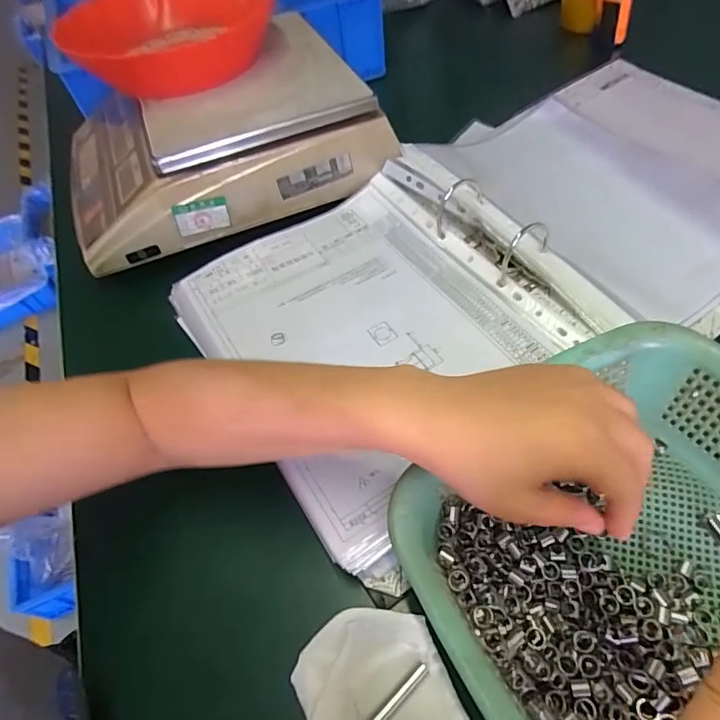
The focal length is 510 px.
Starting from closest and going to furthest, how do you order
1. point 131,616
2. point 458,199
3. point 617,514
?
point 617,514 → point 131,616 → point 458,199

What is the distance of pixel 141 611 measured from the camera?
34.1 centimetres

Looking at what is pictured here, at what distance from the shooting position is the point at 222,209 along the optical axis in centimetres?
47.6

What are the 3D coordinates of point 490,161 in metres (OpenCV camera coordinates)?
(0.142, -0.216, 0.548)

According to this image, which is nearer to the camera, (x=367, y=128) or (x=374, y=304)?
(x=374, y=304)

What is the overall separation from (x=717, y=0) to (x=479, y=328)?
42.11 inches

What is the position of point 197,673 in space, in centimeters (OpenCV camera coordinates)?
(-10.4, 20.1, 33.1)

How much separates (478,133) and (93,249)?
426 millimetres

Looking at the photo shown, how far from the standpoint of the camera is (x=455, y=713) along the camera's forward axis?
10.37 inches

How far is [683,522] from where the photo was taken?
0.989 ft

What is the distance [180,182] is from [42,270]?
3.939 feet

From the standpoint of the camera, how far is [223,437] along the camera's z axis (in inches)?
11.30

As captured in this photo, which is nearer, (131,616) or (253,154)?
(131,616)

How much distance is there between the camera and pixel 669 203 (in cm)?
47.9

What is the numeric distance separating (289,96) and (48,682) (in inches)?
17.97

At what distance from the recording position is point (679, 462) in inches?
12.52

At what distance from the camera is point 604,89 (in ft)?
1.993

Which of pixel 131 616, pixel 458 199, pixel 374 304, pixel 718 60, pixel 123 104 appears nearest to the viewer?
pixel 131 616

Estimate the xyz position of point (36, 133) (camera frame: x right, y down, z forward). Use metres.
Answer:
(-1.170, -0.822, 1.925)

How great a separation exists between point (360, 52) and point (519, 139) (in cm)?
25.6

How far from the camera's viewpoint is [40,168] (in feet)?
6.153

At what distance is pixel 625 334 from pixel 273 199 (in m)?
0.340

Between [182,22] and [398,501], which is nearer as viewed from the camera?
[398,501]
